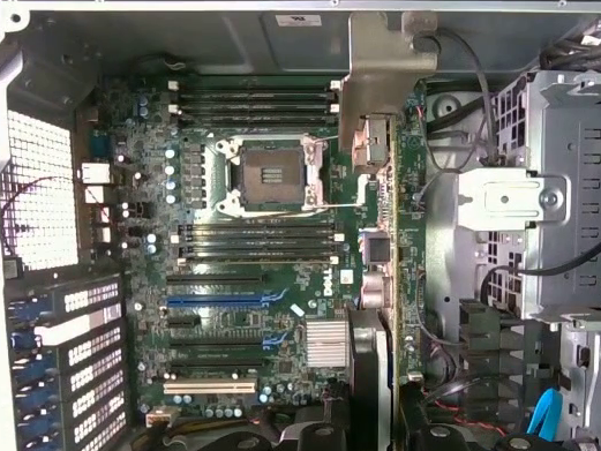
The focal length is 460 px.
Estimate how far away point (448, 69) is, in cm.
40.5
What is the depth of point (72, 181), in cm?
38.0
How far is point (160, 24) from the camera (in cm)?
31.1
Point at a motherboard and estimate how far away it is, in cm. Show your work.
Pixel: (255, 237)
Edge pixels: (257, 77), (257, 404)
Size in the image = 404 - 77 = 327 px
Real size ≈ 30.6 cm
Distance = focal length · real size / size in the image = 460 · 30.6 / 327 = 43.0 cm
